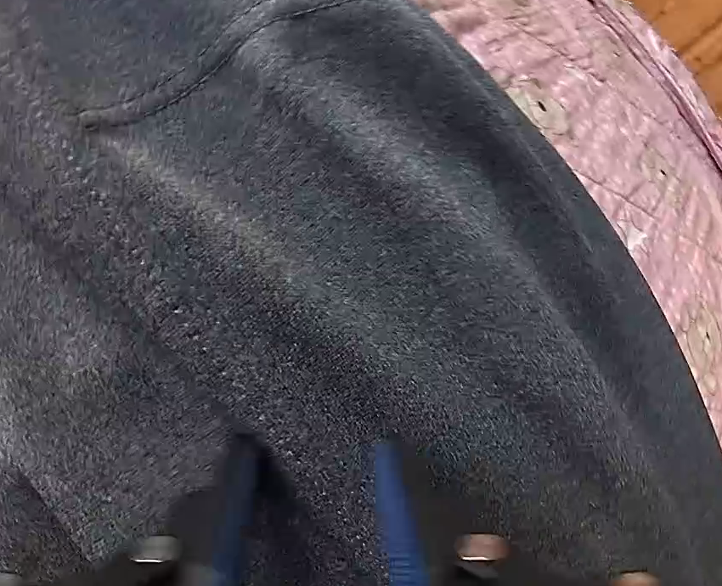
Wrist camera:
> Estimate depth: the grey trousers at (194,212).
Its depth is about 12.0 centimetres.
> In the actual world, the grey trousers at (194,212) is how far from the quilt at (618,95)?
I get 35.3 centimetres.
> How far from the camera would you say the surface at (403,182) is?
Estimated at 14.4 centimetres.
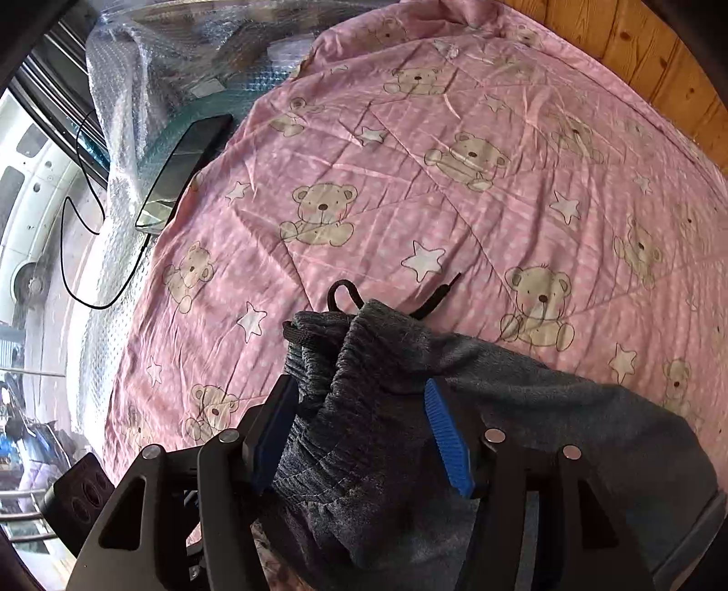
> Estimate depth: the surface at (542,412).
Its depth is about 13.3 centimetres.
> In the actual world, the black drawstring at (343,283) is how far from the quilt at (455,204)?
I get 9.8 centimetres.
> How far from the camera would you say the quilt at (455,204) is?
Estimated at 18.2 centimetres.
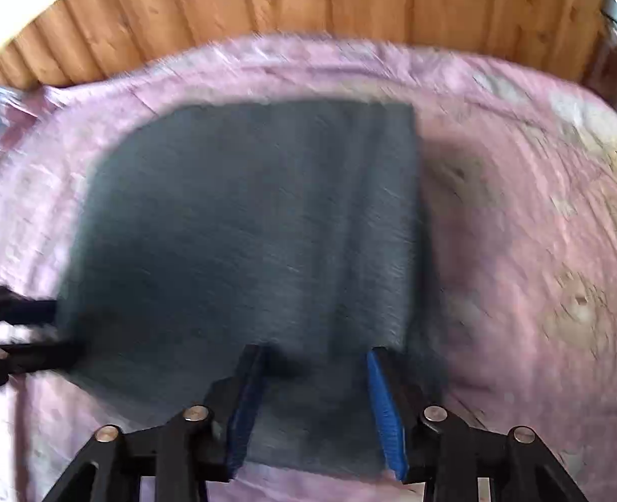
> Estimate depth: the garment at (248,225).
Its depth is about 14.1 centimetres.
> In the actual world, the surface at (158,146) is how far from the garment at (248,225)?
I get 9.0 centimetres.
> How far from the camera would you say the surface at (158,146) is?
Estimated at 17.0 centimetres.
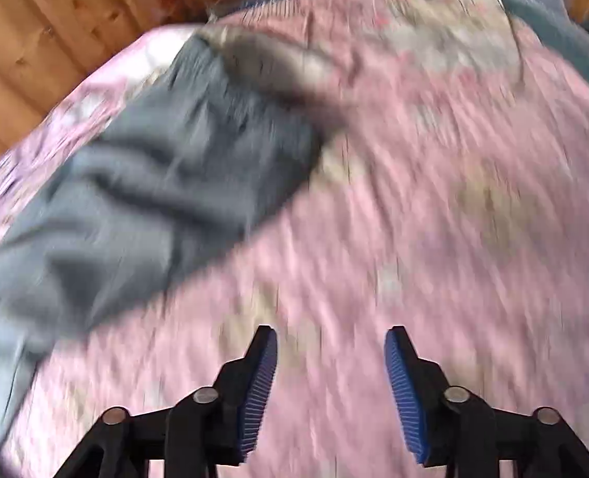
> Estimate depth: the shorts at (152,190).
Its depth is about 20.0 centimetres.
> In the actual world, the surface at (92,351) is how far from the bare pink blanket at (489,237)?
I get 27.3 centimetres.
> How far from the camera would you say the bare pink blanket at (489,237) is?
Estimated at 16.2 centimetres.
